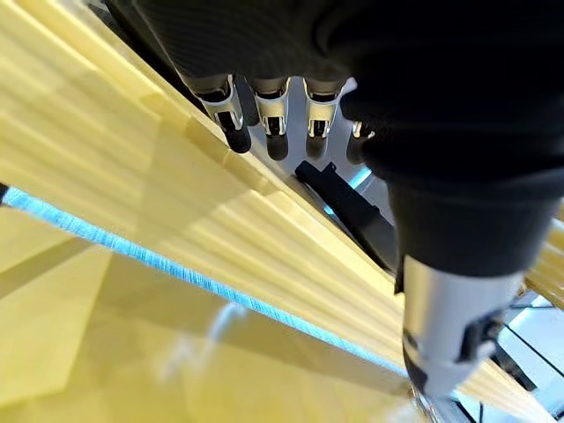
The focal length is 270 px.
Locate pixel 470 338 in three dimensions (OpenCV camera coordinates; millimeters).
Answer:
(46, 28, 71)

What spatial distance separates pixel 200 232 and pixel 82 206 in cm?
4.0

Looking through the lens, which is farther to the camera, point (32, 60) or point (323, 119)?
point (323, 119)

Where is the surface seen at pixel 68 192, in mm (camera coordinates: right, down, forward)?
(-72, -11, 91)

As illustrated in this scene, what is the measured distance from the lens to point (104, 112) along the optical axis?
0.277ft

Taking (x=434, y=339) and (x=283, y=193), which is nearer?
(x=434, y=339)

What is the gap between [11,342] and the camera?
24.4cm

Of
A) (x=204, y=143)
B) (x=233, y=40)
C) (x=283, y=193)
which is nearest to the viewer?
(x=233, y=40)

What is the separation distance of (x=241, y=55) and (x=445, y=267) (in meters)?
0.072

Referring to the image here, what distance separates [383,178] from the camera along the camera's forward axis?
64 mm

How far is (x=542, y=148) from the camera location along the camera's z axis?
4.6cm

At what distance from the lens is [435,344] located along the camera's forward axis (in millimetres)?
75

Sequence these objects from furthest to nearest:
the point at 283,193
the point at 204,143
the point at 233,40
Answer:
the point at 283,193
the point at 204,143
the point at 233,40

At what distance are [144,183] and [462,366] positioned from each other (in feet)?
0.374

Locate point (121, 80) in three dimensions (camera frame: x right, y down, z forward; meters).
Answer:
(-0.052, -0.046, 0.086)

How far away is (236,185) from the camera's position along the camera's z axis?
11.1 centimetres

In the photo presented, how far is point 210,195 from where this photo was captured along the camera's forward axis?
0.356ft

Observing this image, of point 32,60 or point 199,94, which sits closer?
point 32,60

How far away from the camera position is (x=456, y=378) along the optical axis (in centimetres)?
8.0

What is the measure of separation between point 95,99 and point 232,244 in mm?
68

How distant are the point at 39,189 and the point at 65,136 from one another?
0.020 m

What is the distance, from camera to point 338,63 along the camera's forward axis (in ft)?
0.204
